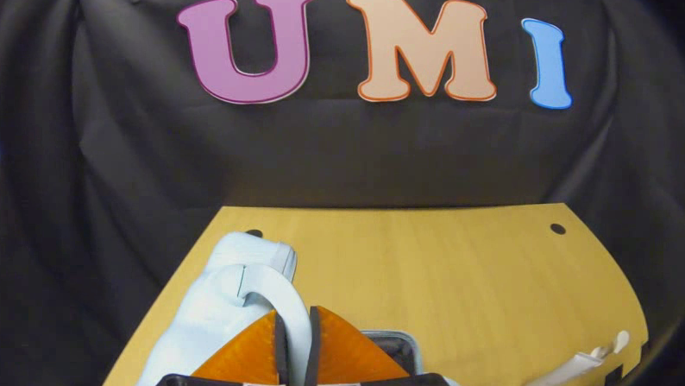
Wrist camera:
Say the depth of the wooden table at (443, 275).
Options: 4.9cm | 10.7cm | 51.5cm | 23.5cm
51.5cm
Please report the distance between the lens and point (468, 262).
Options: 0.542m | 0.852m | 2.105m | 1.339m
0.542m
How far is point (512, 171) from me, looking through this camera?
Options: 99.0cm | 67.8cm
67.8cm
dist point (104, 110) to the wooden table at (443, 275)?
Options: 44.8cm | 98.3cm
98.3cm
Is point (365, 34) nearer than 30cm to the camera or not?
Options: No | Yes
No
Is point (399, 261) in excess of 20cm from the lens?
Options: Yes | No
Yes
